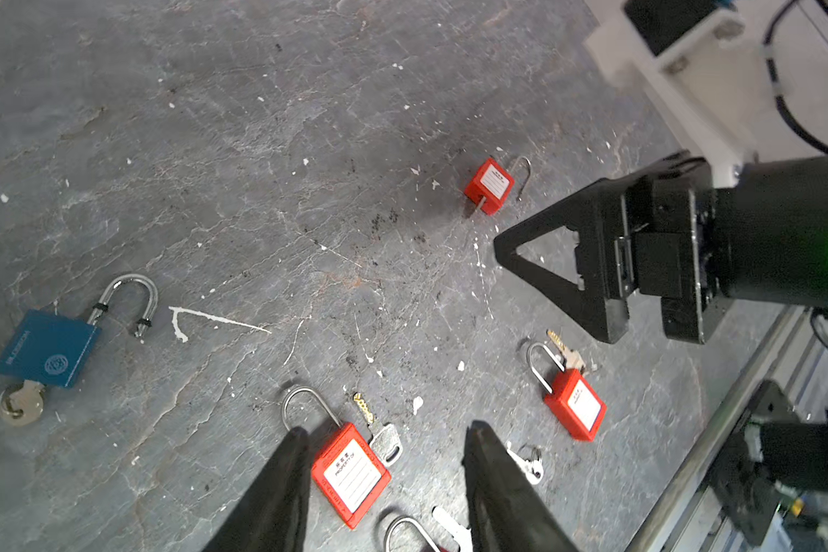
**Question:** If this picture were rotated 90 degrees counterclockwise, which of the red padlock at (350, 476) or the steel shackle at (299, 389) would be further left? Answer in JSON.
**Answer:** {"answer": "the steel shackle"}

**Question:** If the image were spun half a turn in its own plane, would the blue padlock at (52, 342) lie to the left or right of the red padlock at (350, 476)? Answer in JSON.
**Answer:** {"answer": "right"}

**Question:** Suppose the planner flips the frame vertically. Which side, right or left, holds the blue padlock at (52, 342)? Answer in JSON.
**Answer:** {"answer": "left"}

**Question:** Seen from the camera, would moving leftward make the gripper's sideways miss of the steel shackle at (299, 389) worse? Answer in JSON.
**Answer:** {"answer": "no"}

